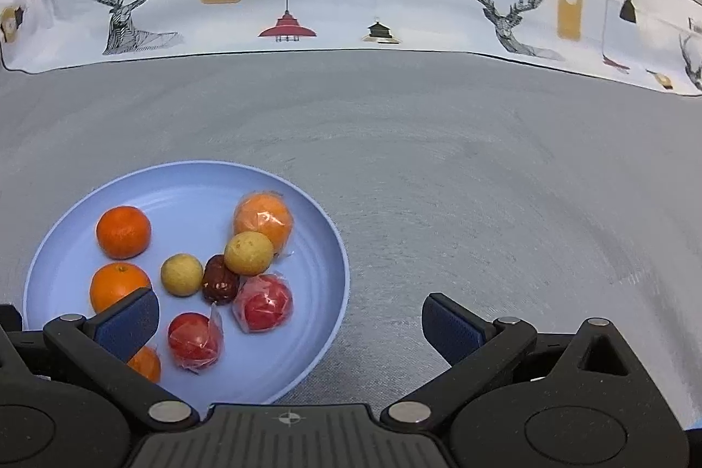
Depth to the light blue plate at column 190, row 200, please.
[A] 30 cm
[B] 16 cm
[A]
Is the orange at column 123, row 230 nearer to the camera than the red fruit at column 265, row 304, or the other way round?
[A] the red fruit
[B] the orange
[A]
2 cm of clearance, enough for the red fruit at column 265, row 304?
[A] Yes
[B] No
[B]
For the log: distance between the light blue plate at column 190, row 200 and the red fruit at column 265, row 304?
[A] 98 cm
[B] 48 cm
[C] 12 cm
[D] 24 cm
[C]
